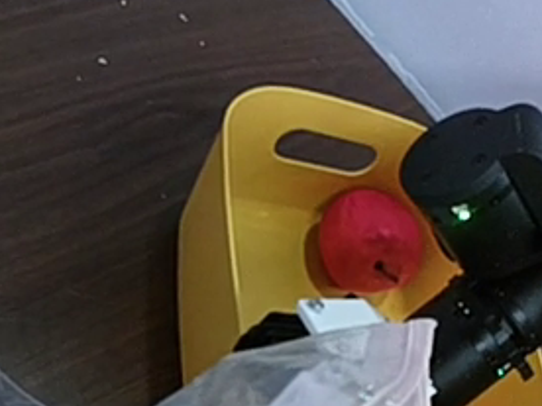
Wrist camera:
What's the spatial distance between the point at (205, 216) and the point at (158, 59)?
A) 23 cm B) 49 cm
A
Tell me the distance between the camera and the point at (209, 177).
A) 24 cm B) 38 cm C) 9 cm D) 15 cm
B
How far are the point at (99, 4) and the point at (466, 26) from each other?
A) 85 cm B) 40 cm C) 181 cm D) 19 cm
B
